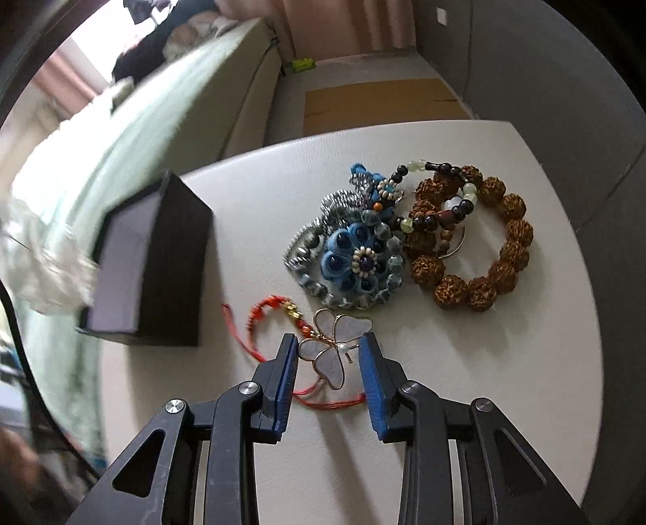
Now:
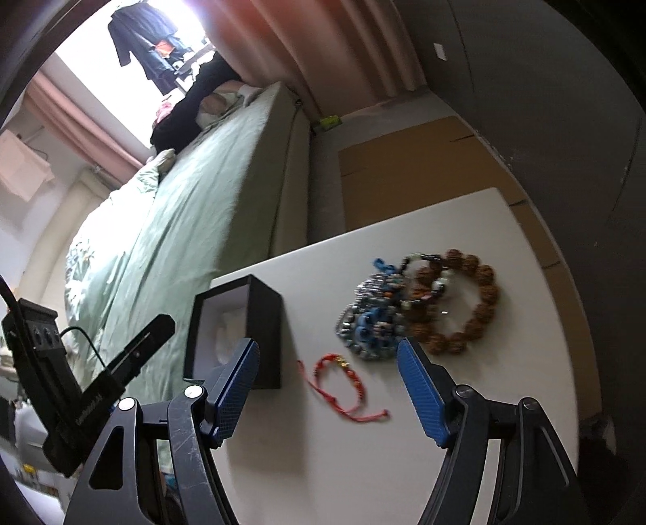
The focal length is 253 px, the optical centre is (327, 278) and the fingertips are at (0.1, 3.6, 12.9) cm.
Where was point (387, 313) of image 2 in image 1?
[376, 235]
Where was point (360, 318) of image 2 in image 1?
[330, 239]
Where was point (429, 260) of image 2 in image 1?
[438, 171]
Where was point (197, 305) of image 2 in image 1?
[104, 227]
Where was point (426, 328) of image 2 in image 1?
[437, 264]
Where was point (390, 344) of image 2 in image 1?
[374, 287]
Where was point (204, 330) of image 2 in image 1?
[111, 262]
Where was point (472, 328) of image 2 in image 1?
[504, 273]
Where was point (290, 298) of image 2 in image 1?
[223, 215]
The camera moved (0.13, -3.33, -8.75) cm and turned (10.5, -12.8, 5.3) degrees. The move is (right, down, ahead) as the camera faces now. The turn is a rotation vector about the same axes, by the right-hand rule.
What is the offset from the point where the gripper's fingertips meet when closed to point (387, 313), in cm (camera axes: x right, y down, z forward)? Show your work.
In image 1: (376, 235)
Lens distortion: small
Without the rotation = (376, 235) rotated by (-10.5, 12.8, -5.3) degrees = (435, 273)
Shift in x = 435 − 387 = 48 px
Pixels from centre = 435 − 327 = 108 px
Depth = (focal length × move right − pixels from centre × move ahead) / shift = (253 × 0.13 − 108 × (-8.75)) / 48 = (32.89 − (-945)) / 48 = 977.89 / 48 = 20.4 cm
Right of the camera ≈ 5.0 cm
Down from the camera ≈ 2.9 cm
From the fingertips = (right, down, depth) − fingertips = (5.0, 2.9, 20.4) − (0.1, 3.6, 12.9) = (4.9, -0.7, 7.5) cm
Between the fingers? no
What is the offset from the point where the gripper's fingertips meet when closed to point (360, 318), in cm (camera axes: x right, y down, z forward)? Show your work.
In image 1: (330, 239)
Lens distortion: small
Without the rotation = (330, 239) rotated by (-10.5, 12.8, -5.3) degrees = (386, 283)
Shift in y = 283 − 318 = -35 px
Pixels from centre = 283 − 278 = 5 px
Depth = (focal length × move down − pixels from centre × move ahead) / shift = (253 × (-3.33) − 5 × (-8.75)) / (-35) = (-842.49 − (-43.75)) / (-35) = -798.74 / (-35) = 22.8 cm
Right of the camera = (x − centre x) × depth / focal length = (360 − 327) × 22.8 / 253 = 3.0 cm
Down from the camera = (y − centre y) × depth / focal length = (318 − 278) × 22.8 / 253 = 3.6 cm
From the fingertips = (right, down, depth) − fingertips = (3.0, 3.6, 22.8) − (0.1, 3.6, 12.9) = (2.9, 0.0, 9.9) cm
Between the fingers? no
